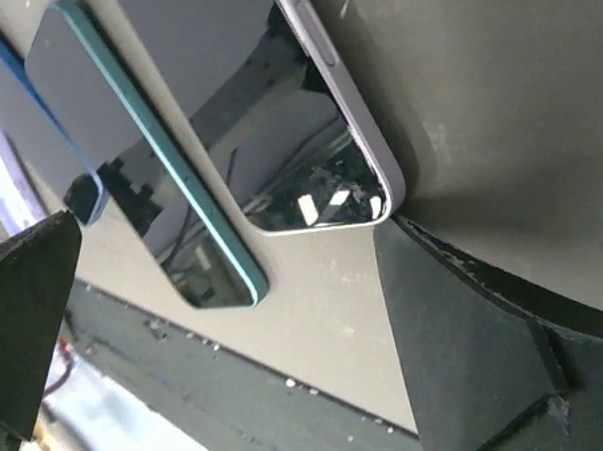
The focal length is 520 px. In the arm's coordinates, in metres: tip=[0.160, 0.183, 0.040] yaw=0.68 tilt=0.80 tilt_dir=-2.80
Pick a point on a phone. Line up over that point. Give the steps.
Phone: at (222, 19)
Going straight down, the gripper lands at: (279, 184)
Offset right in the image ~ -0.021 m
Offset up in the image ~ 0.048 m
Image right, in the arm's axes = (cos(yaw), sin(yaw)) = (cos(0.68), sin(0.68)) = (0.778, 0.629)
Image up, in the arm's axes = (-sin(yaw), cos(yaw)) = (-0.629, 0.778)
Move = offset right * image right + offset up * image up = -0.021 * (0.778, 0.629) + 0.048 * (-0.629, 0.778) = (-0.047, 0.024) m
New position = tip + move = (0.160, 0.183) + (-0.047, 0.024) = (0.113, 0.207) m
Length of the move = sqrt((-0.047)**2 + 0.024**2) = 0.053 m
Lined up before the move (within 0.02 m)? 0.053 >= 0.02, so no
